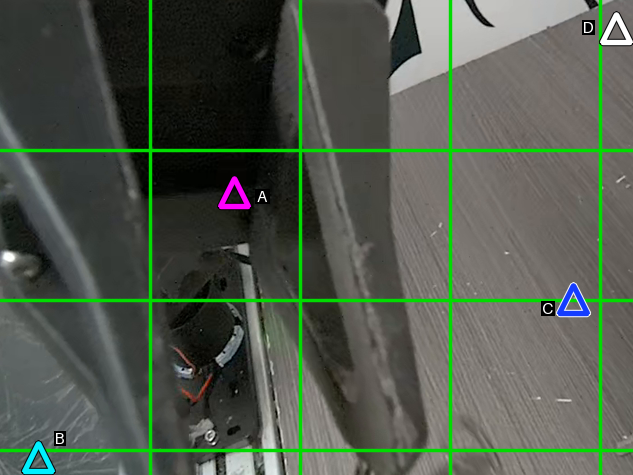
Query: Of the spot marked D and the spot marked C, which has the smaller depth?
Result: That's the spot marked C.
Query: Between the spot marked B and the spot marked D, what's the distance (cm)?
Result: That's roughly 69.3 cm.
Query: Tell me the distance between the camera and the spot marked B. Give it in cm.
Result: I'd say 51.8 cm.
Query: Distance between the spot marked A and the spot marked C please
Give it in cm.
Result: 37.2 cm
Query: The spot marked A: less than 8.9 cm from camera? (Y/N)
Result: N
